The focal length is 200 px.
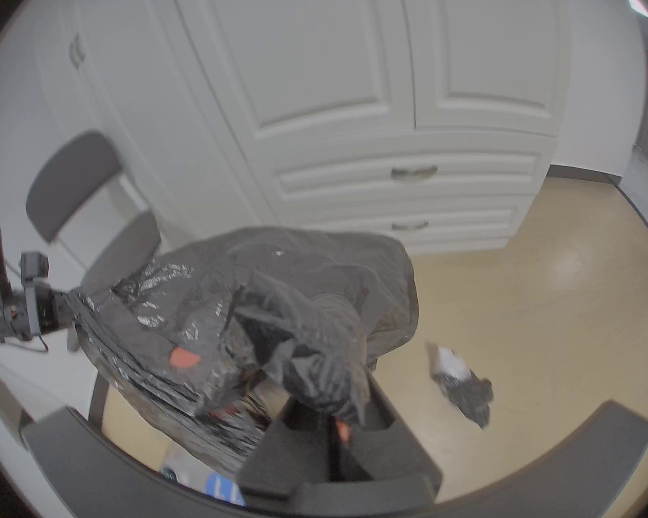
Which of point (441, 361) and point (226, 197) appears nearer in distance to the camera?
point (441, 361)

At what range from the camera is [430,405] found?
0.390m

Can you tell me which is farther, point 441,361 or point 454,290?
point 454,290

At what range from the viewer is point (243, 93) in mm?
313

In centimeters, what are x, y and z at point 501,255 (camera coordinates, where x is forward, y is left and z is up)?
(56.8, -66.1, 0.8)

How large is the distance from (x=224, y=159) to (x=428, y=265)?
71.0cm

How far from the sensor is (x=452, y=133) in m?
0.324

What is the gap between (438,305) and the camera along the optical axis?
0.543m

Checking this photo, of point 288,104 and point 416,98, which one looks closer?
point 416,98

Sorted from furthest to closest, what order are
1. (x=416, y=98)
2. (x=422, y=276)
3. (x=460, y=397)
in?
(x=422, y=276), (x=460, y=397), (x=416, y=98)

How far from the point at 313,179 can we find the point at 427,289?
0.485 metres

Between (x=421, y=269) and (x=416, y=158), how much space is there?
1.262 feet

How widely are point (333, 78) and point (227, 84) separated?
8.67 inches

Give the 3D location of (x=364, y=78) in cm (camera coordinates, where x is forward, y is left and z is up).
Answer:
(27.8, -7.2, 33.5)

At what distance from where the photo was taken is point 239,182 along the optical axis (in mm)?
500

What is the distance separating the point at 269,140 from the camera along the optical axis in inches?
15.68

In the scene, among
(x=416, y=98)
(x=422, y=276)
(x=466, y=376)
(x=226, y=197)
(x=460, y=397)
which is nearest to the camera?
(x=416, y=98)

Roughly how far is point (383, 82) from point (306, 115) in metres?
0.166

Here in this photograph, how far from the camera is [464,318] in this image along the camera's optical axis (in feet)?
1.619

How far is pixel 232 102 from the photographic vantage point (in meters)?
0.326

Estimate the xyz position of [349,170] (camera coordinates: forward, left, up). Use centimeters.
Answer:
(44.0, -6.0, 21.2)

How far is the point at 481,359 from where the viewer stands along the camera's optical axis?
41.2 cm

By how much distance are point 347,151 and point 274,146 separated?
169mm
